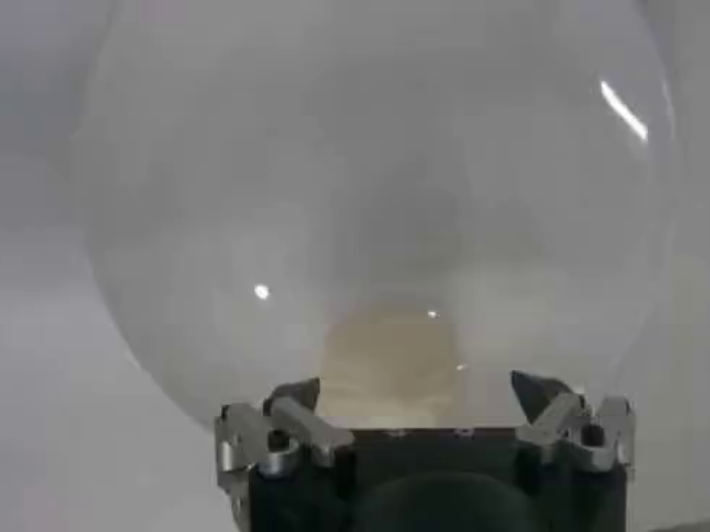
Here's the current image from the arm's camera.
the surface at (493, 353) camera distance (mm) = 285
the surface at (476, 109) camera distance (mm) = 250
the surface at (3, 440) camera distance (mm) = 279
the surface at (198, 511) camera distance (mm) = 295
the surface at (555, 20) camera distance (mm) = 234
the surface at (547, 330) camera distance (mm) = 284
